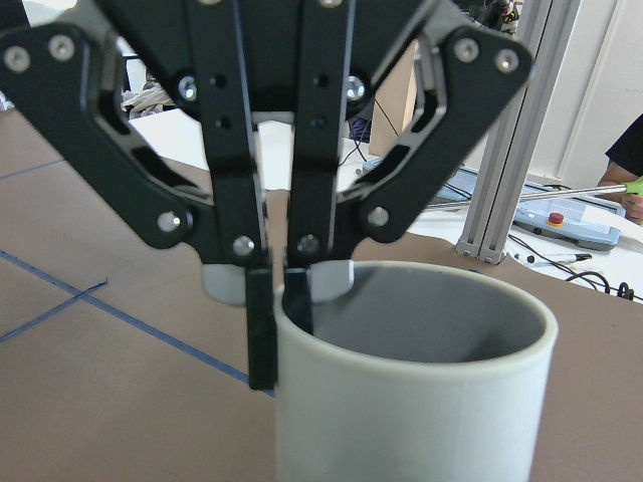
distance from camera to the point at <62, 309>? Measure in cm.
53.7 cm
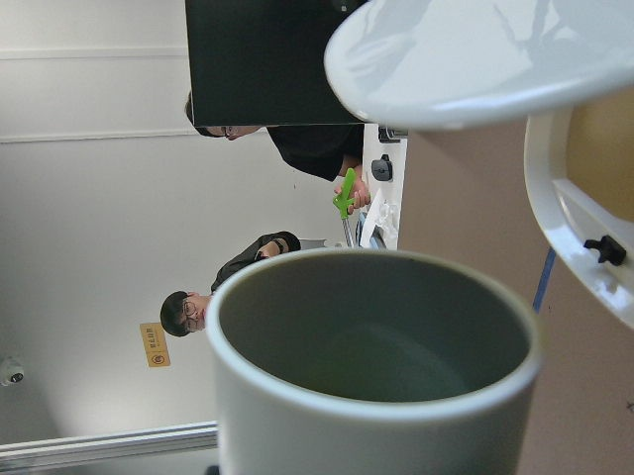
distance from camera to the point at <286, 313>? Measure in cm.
14.7 cm
